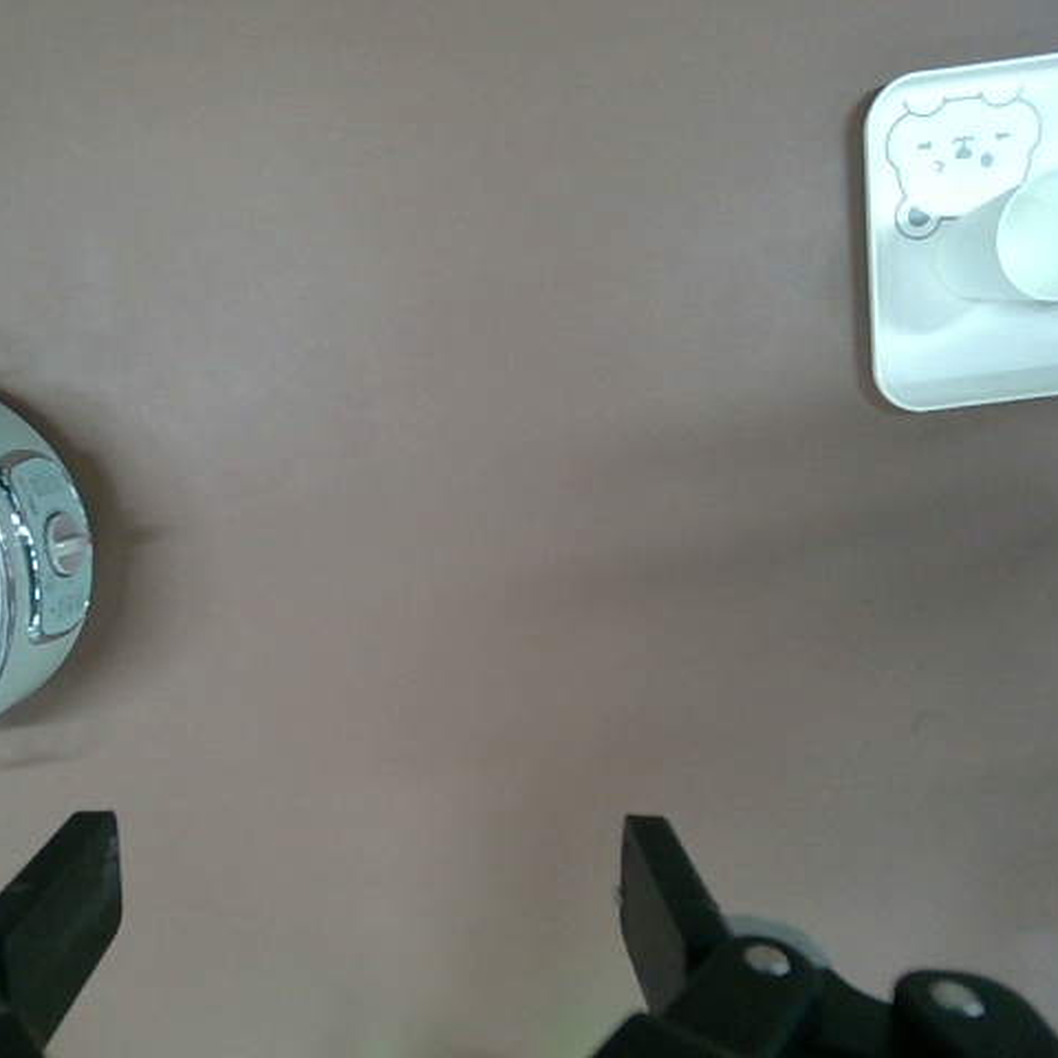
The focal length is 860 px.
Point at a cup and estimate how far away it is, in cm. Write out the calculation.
Pixel: (1056, 241)
Endpoints: (1029, 179), (1029, 300)
Apparent span = 300 − 179 = 121 px
Real span ≈ 7.1 cm
Depth = focal length × real span ÷ apparent span = 860 × 7.1 ÷ 121 = 50.5 cm
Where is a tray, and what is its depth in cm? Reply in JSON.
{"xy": [913, 366], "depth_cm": 59.4}
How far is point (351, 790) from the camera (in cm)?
65.4
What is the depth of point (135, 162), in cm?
58.2
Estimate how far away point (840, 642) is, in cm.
62.9
